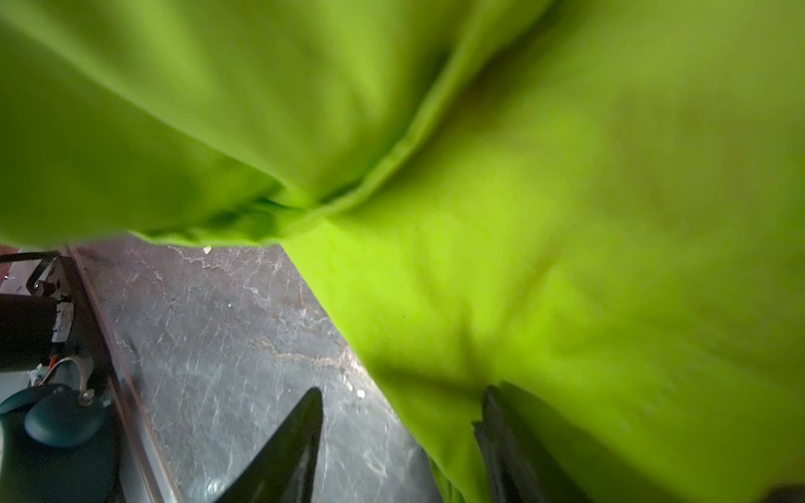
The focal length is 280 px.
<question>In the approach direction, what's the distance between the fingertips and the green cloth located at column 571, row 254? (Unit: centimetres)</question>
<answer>Roughly 1.7 cm</answer>
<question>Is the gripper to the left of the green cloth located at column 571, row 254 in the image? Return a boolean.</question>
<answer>True</answer>
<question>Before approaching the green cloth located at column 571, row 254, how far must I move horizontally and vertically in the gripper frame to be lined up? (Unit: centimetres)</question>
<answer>5.6 cm right, 4.5 cm up</answer>
